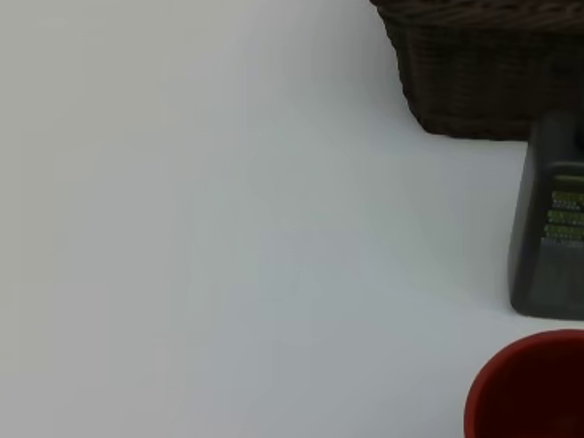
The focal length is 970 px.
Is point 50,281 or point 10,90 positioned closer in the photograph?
point 50,281

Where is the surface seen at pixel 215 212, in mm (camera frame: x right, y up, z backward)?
(-39, 3, -500)

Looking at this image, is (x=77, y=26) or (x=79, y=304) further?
(x=77, y=26)

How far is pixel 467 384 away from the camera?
425mm

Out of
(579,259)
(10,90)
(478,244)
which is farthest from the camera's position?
(10,90)

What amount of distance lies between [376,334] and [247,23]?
0.25 meters

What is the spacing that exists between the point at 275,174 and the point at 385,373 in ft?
0.45

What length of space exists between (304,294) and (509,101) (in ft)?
0.49

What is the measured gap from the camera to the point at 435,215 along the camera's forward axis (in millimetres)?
495

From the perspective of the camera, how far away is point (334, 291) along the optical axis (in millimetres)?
462

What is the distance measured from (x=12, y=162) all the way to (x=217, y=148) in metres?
0.11

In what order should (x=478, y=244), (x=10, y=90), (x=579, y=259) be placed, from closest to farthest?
(x=579, y=259) < (x=478, y=244) < (x=10, y=90)

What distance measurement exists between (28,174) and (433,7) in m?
0.23

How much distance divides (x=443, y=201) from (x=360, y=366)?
0.368 ft

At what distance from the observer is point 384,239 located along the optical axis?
48.4 centimetres

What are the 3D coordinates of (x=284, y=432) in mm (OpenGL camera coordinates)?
(-3, -91, -413)

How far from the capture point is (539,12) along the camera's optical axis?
438 millimetres

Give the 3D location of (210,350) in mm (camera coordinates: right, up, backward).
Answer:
(-37, -59, -442)

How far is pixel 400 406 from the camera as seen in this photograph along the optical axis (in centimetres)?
41.9

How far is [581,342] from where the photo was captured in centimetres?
34.0

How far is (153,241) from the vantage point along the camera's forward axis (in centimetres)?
48.8

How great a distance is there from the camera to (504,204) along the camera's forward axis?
0.50 m
